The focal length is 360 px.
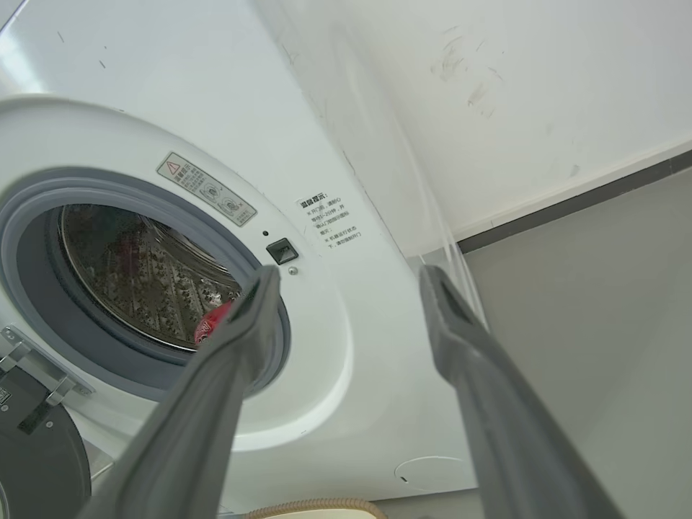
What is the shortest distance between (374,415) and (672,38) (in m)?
0.880

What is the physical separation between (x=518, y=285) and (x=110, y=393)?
80.2cm

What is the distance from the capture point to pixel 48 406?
1.520 feet

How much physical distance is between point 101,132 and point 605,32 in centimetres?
86.1

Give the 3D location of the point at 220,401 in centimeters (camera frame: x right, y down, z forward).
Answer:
(-2.5, 2.8, 7.0)

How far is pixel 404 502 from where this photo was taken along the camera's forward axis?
1.861 ft

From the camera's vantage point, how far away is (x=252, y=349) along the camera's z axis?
8.5 cm

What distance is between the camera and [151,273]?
0.741 metres

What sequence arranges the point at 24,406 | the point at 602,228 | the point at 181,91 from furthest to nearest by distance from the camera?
the point at 602,228, the point at 24,406, the point at 181,91

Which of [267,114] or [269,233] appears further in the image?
[269,233]

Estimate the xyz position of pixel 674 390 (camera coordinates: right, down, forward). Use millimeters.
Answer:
(470, 188, 489)

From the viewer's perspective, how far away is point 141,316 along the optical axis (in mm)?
582

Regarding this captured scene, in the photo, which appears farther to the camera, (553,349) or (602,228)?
(602,228)

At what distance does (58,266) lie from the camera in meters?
0.459

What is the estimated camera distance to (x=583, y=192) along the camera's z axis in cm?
83.0

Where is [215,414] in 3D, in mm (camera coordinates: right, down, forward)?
(-25, 30, 68)

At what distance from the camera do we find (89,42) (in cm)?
22.3

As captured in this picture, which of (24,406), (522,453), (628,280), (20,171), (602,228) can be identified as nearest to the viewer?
(522,453)

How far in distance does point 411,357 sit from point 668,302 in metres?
0.536

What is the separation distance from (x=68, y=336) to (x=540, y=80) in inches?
37.14

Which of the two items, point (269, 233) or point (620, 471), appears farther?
point (620, 471)

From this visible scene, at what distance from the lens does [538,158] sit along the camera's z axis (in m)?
0.813
